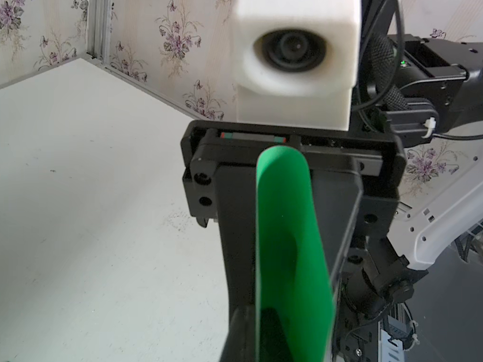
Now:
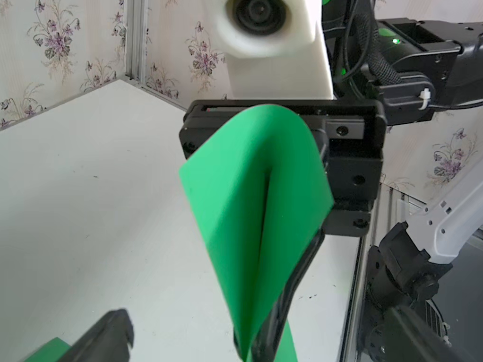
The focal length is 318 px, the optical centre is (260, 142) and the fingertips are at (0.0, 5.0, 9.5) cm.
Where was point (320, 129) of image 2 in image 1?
[350, 177]
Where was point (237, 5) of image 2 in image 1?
[268, 40]
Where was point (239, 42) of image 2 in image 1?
[264, 79]
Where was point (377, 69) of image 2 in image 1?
[388, 95]
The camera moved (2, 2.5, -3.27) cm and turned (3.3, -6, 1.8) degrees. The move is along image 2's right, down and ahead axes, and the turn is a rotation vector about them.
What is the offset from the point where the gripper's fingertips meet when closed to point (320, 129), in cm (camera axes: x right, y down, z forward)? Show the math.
Same point in image 1: (350, 177)
Lens distortion: small
With the camera's turn undone = (350, 177) rotated by (-3.3, 6, -1.8) degrees = (390, 194)
Disparity in x = 390 - 320 = 70 px
Pixels from centre = 390 - 260 = 130 px
Depth = (focal length * move right - pixels from centre * move ahead) / disparity = (318 * 2 - 130 * (-3.27)) / 70 = (636 - (-425.1)) / 70 = 1061.1 / 70 = 15.2 cm
Right of the camera = (x - centre x) * depth / focal length = (320 - 260) * 15.2 / 318 = 2.9 cm
Down from the camera = (y - centre y) * depth / focal length = (129 - 142) * 15.2 / 318 = -0.6 cm
Offset = (right, down, depth) - fingertips = (2.9, -0.6, 15.2) - (0.0, 5.0, 9.5) = (2.9, -5.6, 5.7) cm
Between the fingers? no
